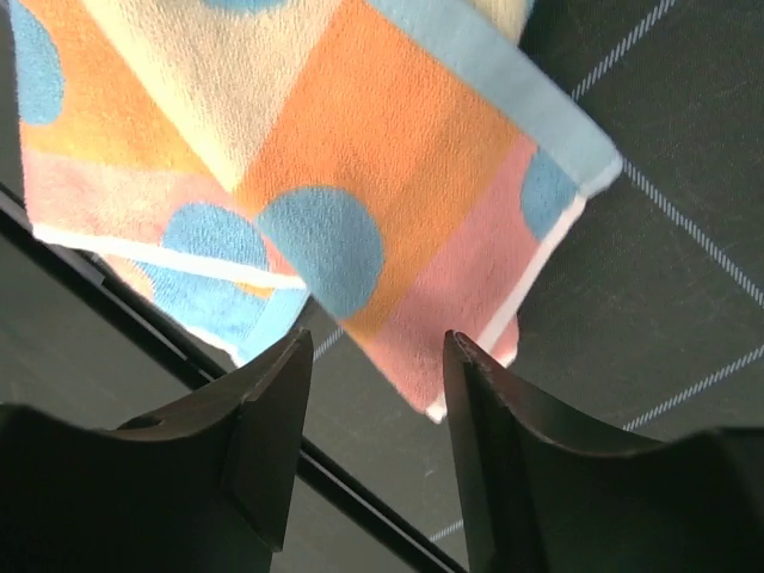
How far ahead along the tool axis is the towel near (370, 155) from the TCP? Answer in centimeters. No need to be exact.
3 cm
